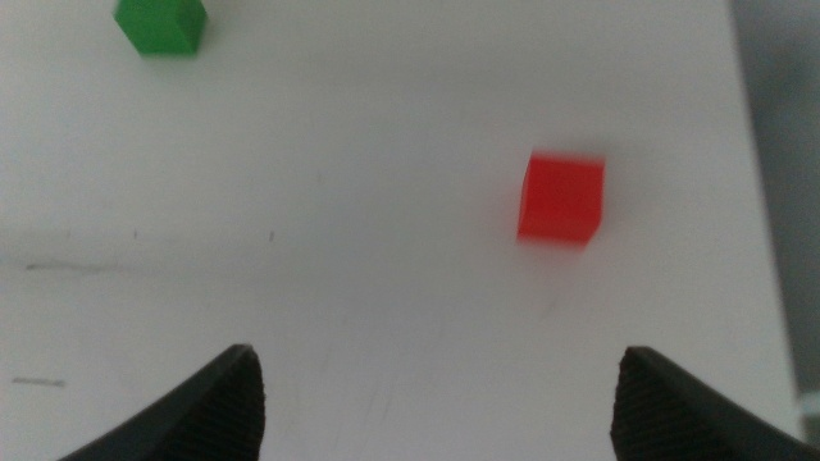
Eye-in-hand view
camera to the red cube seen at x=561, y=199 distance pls approximately 0.378 m
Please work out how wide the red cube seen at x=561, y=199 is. approximately 0.053 m
